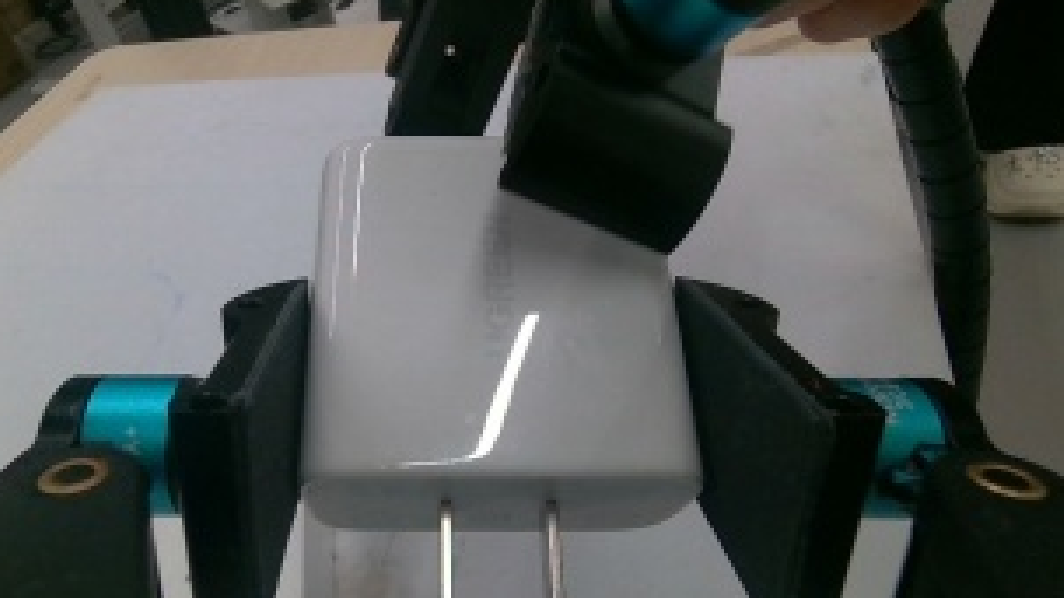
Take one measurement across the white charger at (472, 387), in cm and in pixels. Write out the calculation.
Real span ≈ 4.6 cm
Opposite edges: (311, 392), (685, 381)
Span in pixels = √((685 − 311)² + (392 − 381)²) = 374 px
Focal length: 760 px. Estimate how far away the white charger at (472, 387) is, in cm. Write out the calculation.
Distance = focal length × real span / span in pixels = 760 × 4.6 / 374 = 9.3 cm
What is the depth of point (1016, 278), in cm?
107.6
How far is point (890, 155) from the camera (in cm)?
32.6
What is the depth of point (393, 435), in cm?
8.9
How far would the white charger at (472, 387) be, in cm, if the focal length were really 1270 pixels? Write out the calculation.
Distance = focal length × real span / span in pixels = 1270 × 4.6 / 374 = 15.6 cm
